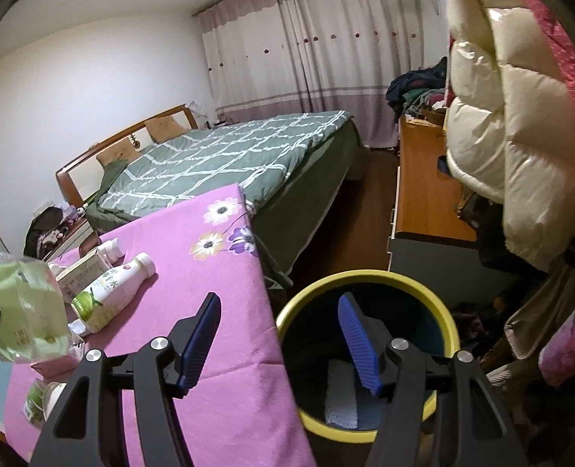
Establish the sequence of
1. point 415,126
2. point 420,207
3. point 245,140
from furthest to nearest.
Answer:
1. point 245,140
2. point 415,126
3. point 420,207

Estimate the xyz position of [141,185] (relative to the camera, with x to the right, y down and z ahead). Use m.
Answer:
(-1.066, -0.362, 1.475)

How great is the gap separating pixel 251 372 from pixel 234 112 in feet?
11.67

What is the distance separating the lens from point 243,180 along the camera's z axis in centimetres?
96.8

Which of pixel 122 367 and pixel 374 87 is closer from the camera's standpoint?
pixel 122 367

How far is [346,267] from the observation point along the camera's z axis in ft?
4.29

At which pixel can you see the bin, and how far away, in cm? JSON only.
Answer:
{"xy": [308, 352], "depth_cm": 34.1}

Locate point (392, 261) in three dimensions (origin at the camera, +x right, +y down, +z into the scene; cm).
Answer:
(29.4, 7.6, 61.5)

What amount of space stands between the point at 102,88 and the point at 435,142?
305.6 centimetres

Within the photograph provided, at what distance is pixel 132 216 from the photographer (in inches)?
43.29

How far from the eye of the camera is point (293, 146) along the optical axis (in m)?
1.23

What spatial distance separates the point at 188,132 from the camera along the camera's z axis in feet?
8.17

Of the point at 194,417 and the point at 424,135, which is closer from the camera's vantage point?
the point at 194,417

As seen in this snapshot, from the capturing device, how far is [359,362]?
80 millimetres

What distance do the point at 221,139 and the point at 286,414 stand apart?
215.3cm

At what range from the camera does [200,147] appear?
1.95 meters

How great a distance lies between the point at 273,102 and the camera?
2811 mm

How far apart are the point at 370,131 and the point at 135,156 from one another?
2.60 metres
